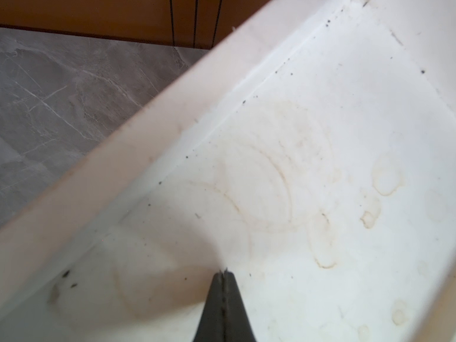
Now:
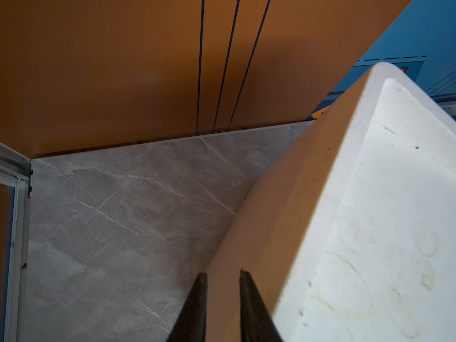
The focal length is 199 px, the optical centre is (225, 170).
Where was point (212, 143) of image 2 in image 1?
[188, 57]
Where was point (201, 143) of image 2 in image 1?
[175, 54]
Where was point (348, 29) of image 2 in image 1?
out of view
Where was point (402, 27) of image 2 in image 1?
out of view
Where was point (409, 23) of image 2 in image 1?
out of view
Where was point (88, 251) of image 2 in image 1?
[28, 142]
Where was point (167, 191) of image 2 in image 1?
[126, 98]
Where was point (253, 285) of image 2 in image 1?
on the gripper
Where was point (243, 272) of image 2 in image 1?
on the gripper
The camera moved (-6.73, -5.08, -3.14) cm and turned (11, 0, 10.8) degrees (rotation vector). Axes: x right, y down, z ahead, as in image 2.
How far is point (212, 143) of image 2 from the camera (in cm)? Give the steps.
In image 1: (188, 57)
Lens distortion: small, but non-square pixels can throw off triangulation
Estimated depth ≈ 42.1 cm
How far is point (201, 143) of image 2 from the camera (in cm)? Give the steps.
In image 1: (175, 54)
Lens distortion: small, but non-square pixels can throw off triangulation
Estimated depth ≈ 41.6 cm
